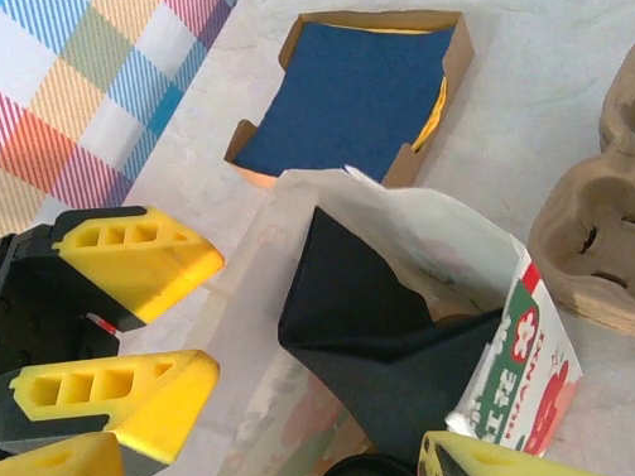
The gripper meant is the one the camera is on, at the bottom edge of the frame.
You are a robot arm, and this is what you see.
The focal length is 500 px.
Q: Question for the scene: gripper goes 20 inches ahead in its facing direction — is the brown cup carrier still beyond it?
A: no
Q: Would the gripper have to move left or right to meet the brown cup carrier?
A: right
